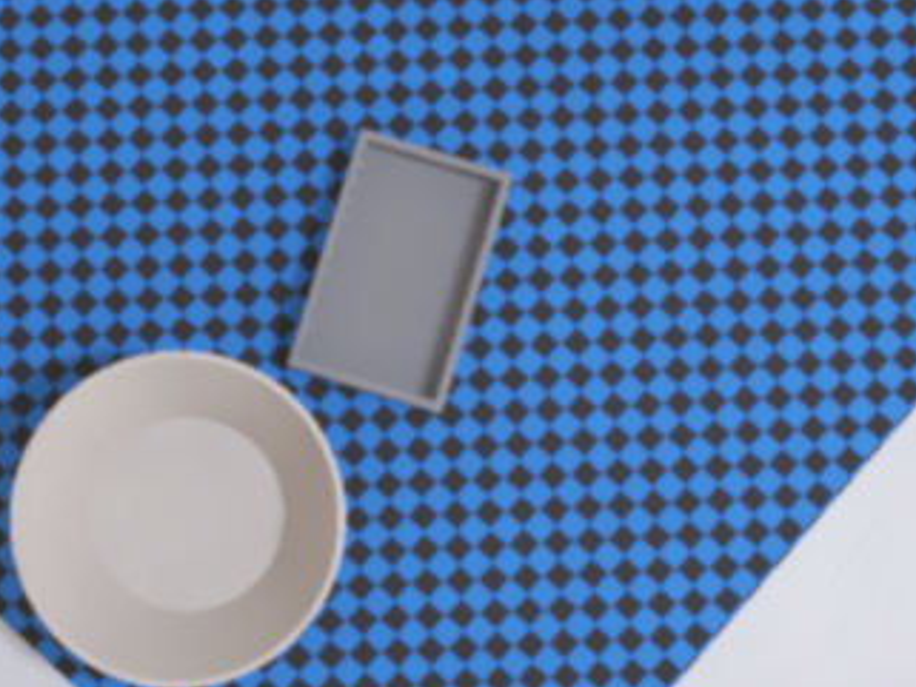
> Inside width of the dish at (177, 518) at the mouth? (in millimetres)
112 mm
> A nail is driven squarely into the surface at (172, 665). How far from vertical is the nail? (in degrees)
65 deg
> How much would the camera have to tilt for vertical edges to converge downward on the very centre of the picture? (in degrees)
6 deg
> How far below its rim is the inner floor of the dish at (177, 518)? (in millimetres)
43 mm
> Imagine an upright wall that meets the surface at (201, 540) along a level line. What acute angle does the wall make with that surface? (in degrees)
90 deg
